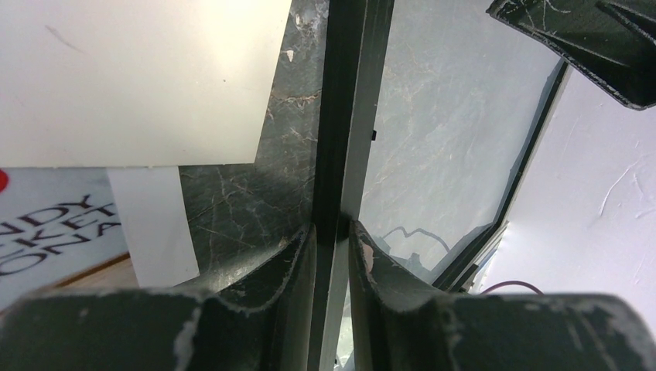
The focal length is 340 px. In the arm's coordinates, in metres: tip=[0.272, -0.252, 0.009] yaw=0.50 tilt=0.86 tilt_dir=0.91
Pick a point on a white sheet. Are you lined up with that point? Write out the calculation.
White sheet: pixel (138, 77)
Where the gripper would land if it went straight down: (328, 228)
Offset right in the image ≈ -0.058 m
Offset up in the image ≈ 0.077 m
Image right, in the arm's axes = (cos(yaw), sin(yaw)) = (cos(0.50), sin(0.50)) = (0.878, 0.479)
Image up, in the arm's axes = (-sin(yaw), cos(yaw)) = (-0.479, 0.878)
Move = offset right × image right + offset up × image up = -0.058 × (0.878, 0.479) + 0.077 × (-0.479, 0.878) = (-0.088, 0.040) m
New position = tip + move = (0.272, -0.252) + (-0.088, 0.040) = (0.184, -0.212) m
Distance to move = √((-0.088)² + 0.040²) = 0.097 m
Lined up (within 0.02 m)? 0.097 ≥ 0.02, so no
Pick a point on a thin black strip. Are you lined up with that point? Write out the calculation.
Thin black strip: pixel (466, 260)
Where the gripper would land if it went straight down: (328, 228)
Offset right in the image ≈ 0.296 m
Offset up in the image ≈ -0.254 m
Image right, in the arm's axes = (cos(yaw), sin(yaw)) = (cos(0.50), sin(0.50)) = (0.878, 0.479)
Image up, in the arm's axes = (-sin(yaw), cos(yaw)) = (-0.479, 0.878)
Move = offset right × image right + offset up × image up = 0.296 × (0.878, 0.479) + (-0.254) × (-0.479, 0.878) = (0.382, -0.081) m
New position = tip + move = (0.272, -0.252) + (0.382, -0.081) = (0.654, -0.333) m
Distance to move = √(0.382² + (-0.081)²) = 0.390 m
Lined up (within 0.02 m)? 0.390 ≥ 0.02, so no
